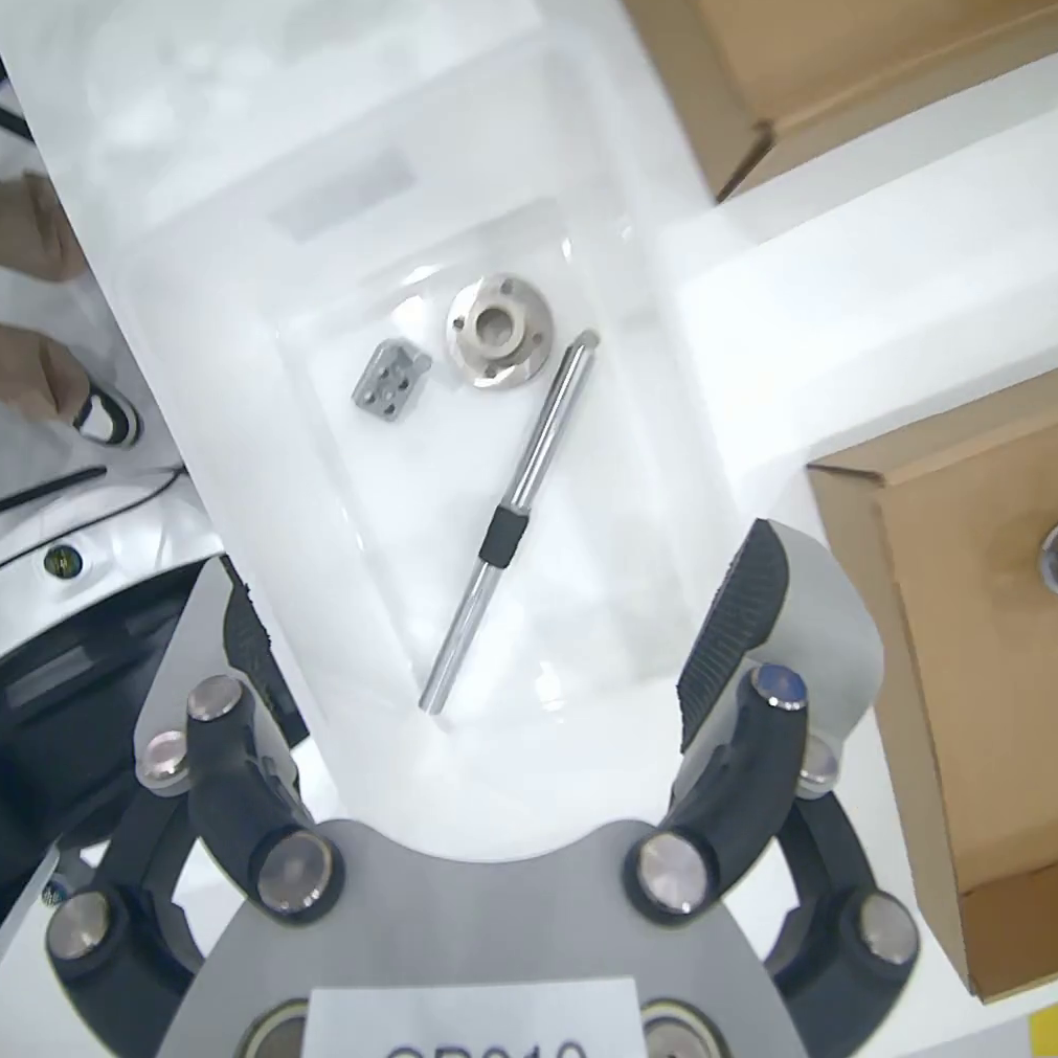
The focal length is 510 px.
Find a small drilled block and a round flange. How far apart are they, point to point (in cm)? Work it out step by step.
Small drilled block: at (389, 382), depth ≈ 27.5 cm
Round flange: at (494, 333), depth ≈ 26.7 cm
Gap across the image ≈ 6.2 cm
Depth gap = 27.5 − 26.7 = 0.8 cm
Total distance = √(gap across the image² + depth gap²) = √(6.2² + 0.8²) = 6.3 cm
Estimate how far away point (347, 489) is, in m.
0.30
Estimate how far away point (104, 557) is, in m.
0.65
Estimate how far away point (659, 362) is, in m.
0.27
